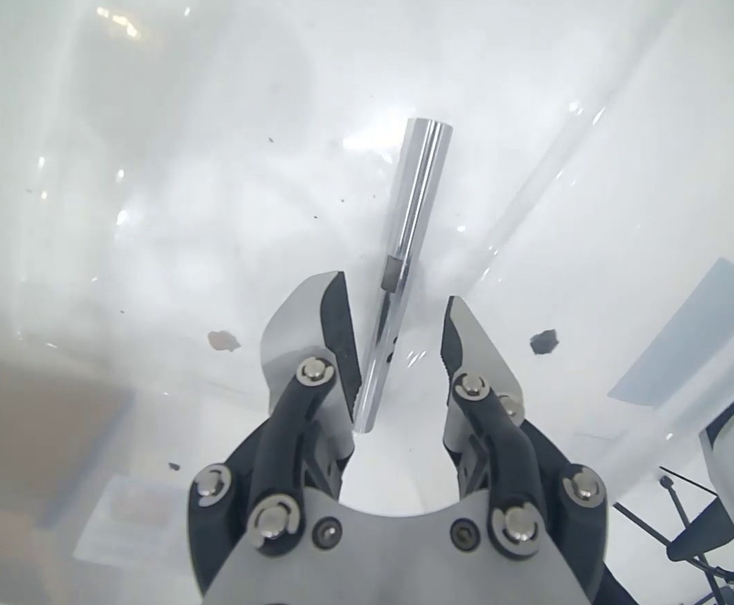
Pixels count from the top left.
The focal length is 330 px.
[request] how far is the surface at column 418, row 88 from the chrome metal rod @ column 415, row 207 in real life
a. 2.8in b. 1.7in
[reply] b
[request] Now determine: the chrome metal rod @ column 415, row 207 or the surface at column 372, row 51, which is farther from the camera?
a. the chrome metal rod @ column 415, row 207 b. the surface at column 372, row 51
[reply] a
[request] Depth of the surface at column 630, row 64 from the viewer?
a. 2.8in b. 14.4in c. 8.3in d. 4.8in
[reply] d
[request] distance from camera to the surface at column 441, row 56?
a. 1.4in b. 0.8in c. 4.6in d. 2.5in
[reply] c
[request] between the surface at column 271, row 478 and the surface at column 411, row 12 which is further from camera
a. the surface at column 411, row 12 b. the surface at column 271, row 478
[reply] a
